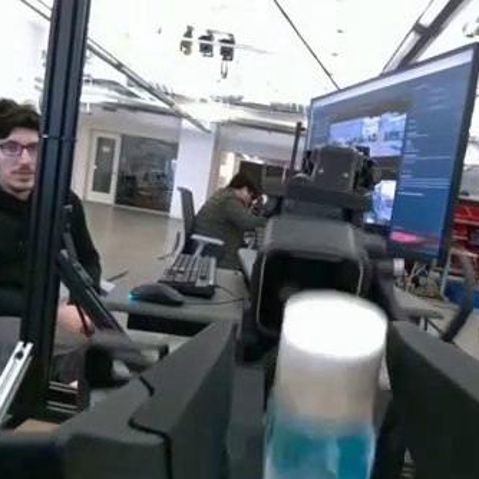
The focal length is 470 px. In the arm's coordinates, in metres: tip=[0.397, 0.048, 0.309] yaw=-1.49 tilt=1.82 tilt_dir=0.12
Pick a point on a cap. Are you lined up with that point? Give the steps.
Cap: pixel (332, 337)
Spot straight below the gripper: (311, 338)
Offset right in the picture ≈ 0.003 m
Offset up in the picture ≈ -0.009 m
Picture right, in the arm's axes = (cos(yaw), sin(yaw)) = (cos(-1.49), sin(-1.49)) = (0.081, -0.997)
Picture up, in the arm's axes = (-sin(yaw), cos(yaw)) = (0.997, 0.081)
Move = offset right × picture right + offset up × picture up = 0.003 × (0.081, -0.997) + (-0.009) × (0.997, 0.081) = (-0.009, -0.004) m
New position = tip + move = (0.397, 0.048) + (-0.009, -0.004) = (0.388, 0.044) m
Length of the move = √((-0.009)² + (-0.004)²) = 0.010 m
Lined up (within 0.02 m)? 0.010 < 0.02, so yes
